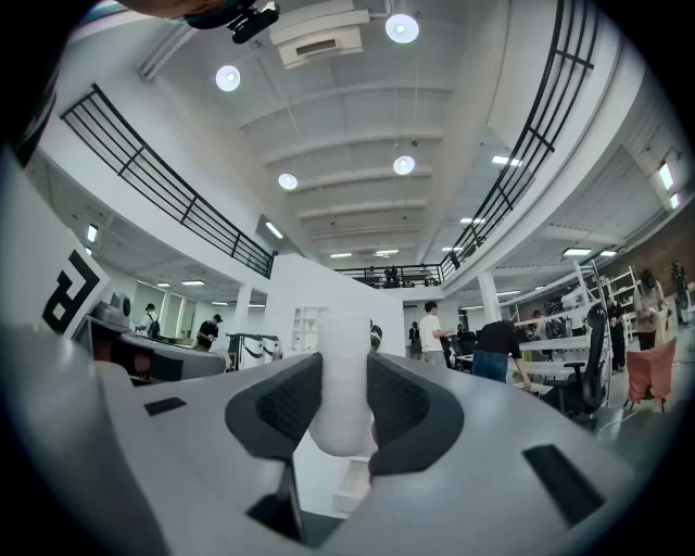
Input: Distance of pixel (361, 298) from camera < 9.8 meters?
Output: yes
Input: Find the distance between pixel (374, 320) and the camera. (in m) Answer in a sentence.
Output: The range from the camera to pixel (374, 320) is 3.94 meters.
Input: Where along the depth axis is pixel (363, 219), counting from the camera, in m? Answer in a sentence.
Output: From where the picture was taken, pixel (363, 219) is about 6.98 meters away.
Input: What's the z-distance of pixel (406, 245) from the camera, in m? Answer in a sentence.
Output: Seen from the camera, pixel (406, 245) lies at a depth of 8.37 meters.
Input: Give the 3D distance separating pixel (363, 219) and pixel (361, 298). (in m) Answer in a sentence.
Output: The distance of pixel (363, 219) from pixel (361, 298) is about 4.11 meters.
